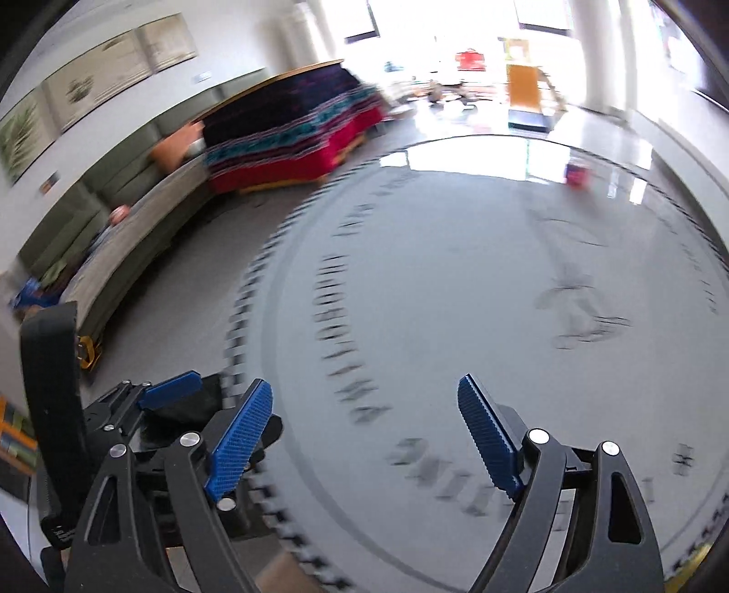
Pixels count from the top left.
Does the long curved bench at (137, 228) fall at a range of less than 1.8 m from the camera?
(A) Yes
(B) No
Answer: (A)
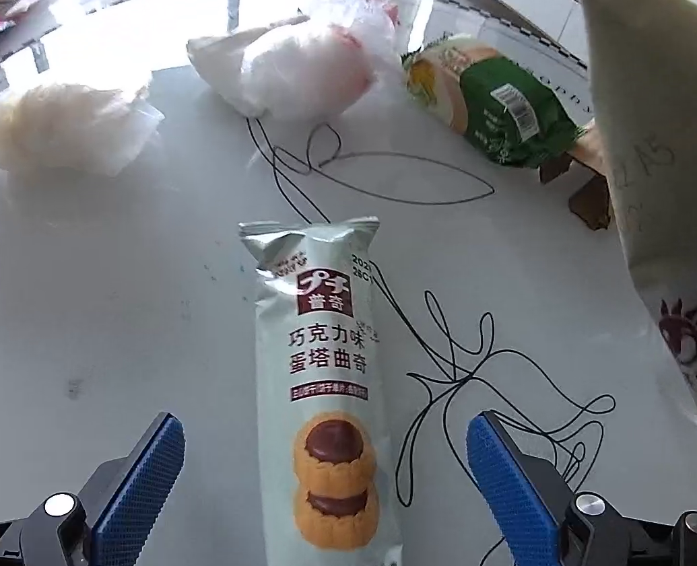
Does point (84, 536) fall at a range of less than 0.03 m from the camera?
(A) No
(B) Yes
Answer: (A)
